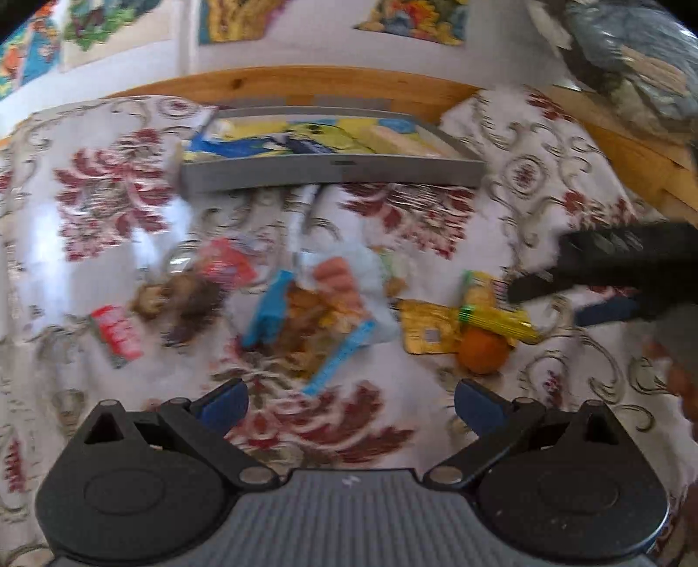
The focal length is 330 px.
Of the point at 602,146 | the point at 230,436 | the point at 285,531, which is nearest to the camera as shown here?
the point at 285,531

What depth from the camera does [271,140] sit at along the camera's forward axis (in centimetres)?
42.2

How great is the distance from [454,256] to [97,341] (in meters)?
0.32

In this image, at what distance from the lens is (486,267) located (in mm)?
305

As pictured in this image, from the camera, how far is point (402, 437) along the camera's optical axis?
0.549 feet

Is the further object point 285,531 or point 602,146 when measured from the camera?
point 602,146

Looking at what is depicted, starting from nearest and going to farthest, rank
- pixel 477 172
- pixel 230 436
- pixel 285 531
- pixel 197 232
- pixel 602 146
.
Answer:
pixel 285 531
pixel 230 436
pixel 197 232
pixel 477 172
pixel 602 146

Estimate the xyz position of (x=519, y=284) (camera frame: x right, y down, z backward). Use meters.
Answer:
(0.099, -0.010, -0.173)

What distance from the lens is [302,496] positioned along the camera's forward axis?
5.3cm

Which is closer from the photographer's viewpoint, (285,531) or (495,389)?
(285,531)

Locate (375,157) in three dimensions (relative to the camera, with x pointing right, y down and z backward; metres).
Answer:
(0.024, -0.152, -0.315)

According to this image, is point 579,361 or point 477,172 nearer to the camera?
point 579,361

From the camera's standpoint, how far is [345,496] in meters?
0.05

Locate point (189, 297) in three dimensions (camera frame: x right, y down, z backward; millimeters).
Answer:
(-121, -4, -219)

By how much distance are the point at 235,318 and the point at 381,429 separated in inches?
5.35

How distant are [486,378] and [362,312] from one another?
4.07 inches

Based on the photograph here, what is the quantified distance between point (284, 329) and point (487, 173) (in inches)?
12.57

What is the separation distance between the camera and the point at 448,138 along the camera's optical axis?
0.43 metres

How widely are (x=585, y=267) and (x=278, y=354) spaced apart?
195mm

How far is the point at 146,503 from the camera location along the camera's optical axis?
43 millimetres

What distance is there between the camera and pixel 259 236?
276 millimetres

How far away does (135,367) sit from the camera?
188mm

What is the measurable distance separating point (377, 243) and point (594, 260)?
0.20m
